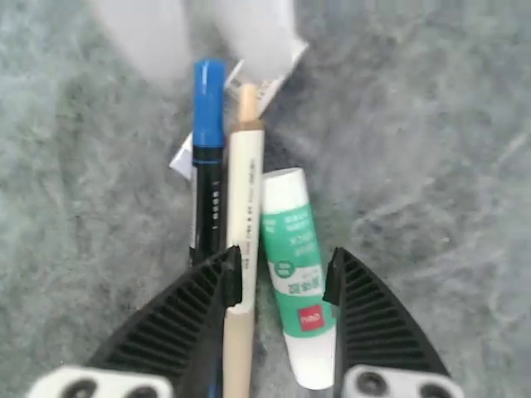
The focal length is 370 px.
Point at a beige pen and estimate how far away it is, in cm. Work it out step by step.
Location: (246, 138)
Opposite edges: (226, 240), (257, 241)
Span in pixels = √((257 − 226)² + (241 − 240)²) = 31 px
Real span ≈ 1.1 cm
Distance from the camera = focal length × real span ÷ span in pixels = 370 × 1.1 ÷ 31 = 13.1 cm
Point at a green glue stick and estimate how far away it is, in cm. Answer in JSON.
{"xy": [286, 223], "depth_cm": 13.1}
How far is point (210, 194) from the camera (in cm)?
12.9
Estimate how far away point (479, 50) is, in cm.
14.2
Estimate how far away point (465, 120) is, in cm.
14.5
